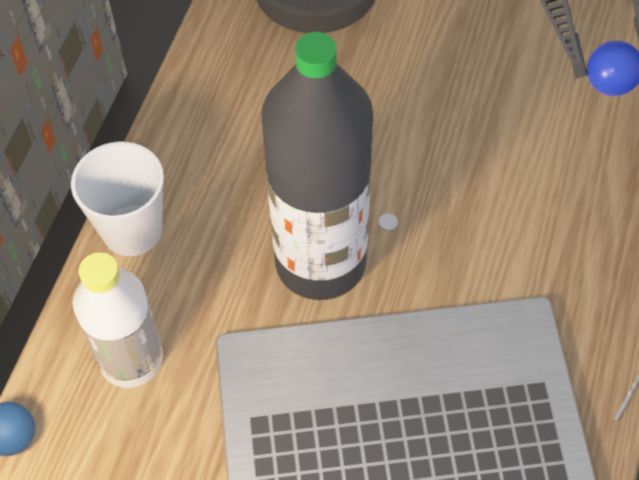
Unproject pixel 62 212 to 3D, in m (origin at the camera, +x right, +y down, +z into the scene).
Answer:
(-0.436, -0.047, 1.936)

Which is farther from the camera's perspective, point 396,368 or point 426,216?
point 426,216

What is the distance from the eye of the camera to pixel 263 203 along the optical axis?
1.128 metres

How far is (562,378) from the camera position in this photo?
3.337 ft

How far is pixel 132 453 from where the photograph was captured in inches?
39.34

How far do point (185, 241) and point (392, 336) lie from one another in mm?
225

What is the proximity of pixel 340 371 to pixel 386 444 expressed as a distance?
79 millimetres

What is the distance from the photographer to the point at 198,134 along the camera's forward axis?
1.172 meters

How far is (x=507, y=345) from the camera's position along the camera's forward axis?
103.4 centimetres

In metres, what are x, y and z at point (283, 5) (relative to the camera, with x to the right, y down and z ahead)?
(-0.039, -0.249, 1.213)

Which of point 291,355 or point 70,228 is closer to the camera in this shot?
point 291,355

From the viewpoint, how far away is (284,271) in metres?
1.057

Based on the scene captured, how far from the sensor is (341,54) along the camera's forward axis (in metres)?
1.223

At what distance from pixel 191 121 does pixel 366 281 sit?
259mm

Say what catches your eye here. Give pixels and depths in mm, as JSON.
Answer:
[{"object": "cup", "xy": [122, 192], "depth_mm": 1108}, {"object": "bottle", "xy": [117, 322], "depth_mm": 928}]

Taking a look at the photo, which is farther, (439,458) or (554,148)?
(554,148)

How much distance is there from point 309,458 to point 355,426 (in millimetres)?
50

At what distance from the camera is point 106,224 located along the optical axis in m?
1.031
